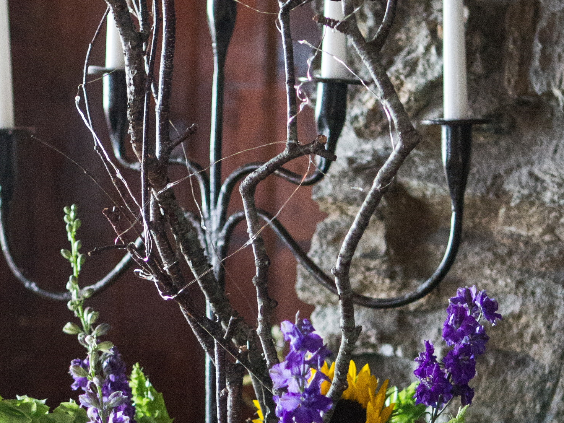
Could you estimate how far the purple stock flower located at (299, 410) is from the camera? 1.48 metres
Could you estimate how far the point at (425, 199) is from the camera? 2.33 metres
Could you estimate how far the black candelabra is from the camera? 2.00 metres
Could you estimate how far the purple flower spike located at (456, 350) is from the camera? 1.66 metres
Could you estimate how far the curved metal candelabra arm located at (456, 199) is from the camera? 1.95 metres
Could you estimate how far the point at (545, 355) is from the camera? 2.25 metres
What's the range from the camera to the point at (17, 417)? 1.62 metres
